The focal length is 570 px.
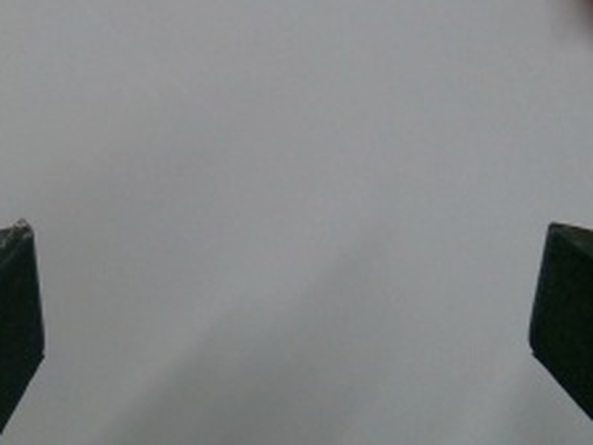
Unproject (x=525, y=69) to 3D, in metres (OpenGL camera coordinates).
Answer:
(0.075, 0.051, -0.199)

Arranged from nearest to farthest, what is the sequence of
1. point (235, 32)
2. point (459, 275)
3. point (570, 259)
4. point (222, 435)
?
1. point (570, 259)
2. point (222, 435)
3. point (459, 275)
4. point (235, 32)

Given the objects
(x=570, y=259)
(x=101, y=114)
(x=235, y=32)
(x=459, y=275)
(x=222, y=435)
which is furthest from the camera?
(x=235, y=32)

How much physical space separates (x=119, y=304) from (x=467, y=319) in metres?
0.089

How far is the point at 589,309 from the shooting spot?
3.58 inches

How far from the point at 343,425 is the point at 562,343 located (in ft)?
0.183

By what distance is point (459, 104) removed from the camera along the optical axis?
190 mm

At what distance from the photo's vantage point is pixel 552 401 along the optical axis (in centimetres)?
14.0

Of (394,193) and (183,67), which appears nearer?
(394,193)

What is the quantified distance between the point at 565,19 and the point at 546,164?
2.70 inches

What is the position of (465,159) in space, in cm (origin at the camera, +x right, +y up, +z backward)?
(4.9, 1.9, -17.8)

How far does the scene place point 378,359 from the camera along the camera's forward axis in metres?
0.143

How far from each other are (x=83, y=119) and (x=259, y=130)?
0.192 feet

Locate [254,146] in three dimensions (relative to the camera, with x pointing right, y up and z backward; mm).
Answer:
(-14, 24, -178)

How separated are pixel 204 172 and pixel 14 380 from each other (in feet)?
0.327

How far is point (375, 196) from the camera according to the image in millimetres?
169

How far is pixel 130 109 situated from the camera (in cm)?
18.4

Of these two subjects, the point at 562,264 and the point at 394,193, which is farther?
the point at 394,193

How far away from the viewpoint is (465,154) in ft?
0.587

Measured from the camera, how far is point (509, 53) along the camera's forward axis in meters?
0.203

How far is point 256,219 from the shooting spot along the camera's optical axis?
0.163 m

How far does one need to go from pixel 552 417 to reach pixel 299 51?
0.135 m

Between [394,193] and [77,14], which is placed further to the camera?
[77,14]
